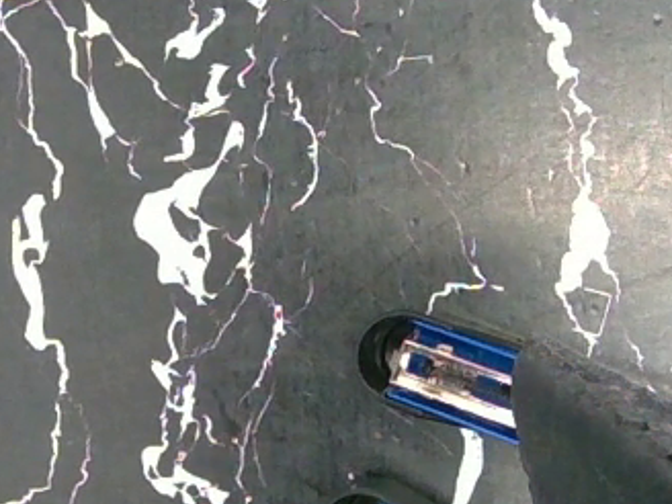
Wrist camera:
need distance the spot at 152,261 to the spot at 433,464
Answer in mm.
Answer: 109 millimetres
How far is the spot at 48,447 from the spot at 328,93? Answer in mm.
Answer: I get 151 millimetres.
The spot at 328,93 — depth? Answer in mm.
Answer: The camera is 275 millimetres from the spot at 328,93.
how far away is the spot at 9,154 from the spot at 658,105
Answer in mm.
Answer: 206 millimetres
Distance of the spot at 433,464 from the lens? Answer in mm.
Answer: Its depth is about 270 millimetres.
i need the depth for the spot at 658,105
Answer in mm.
Answer: The spot at 658,105 sits about 258 millimetres away.
At what distance from the camera does the spot at 410,158 appear? Answer in mm.
Answer: 271 millimetres or so.
